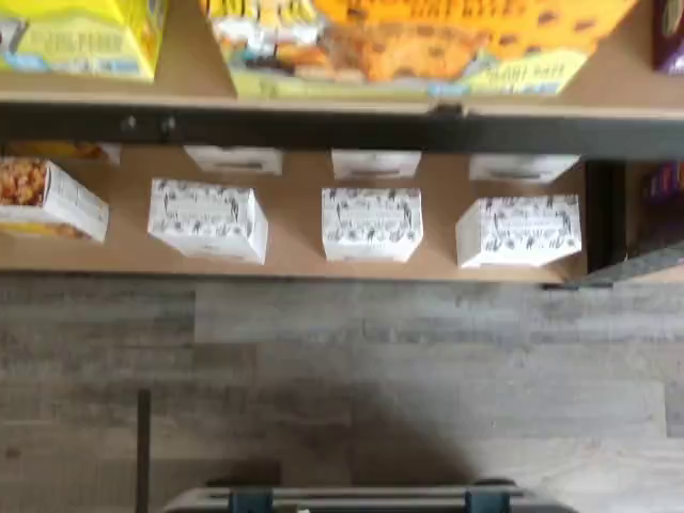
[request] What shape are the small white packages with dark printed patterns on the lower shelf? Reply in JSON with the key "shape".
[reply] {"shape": "rectangular box"}
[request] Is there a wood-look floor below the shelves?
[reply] Yes, there is.
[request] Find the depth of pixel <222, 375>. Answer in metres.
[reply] The camera is 1.008 metres from pixel <222, 375>.
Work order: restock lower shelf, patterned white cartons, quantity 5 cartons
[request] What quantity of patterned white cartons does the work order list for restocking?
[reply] 5 cartons
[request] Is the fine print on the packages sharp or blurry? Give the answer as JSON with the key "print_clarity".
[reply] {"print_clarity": "blurry"}
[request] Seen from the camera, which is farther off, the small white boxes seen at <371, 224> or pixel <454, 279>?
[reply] It's pixel <454, 279>.
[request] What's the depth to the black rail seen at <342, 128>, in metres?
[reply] The camera is 0.338 metres from the black rail seen at <342, 128>.
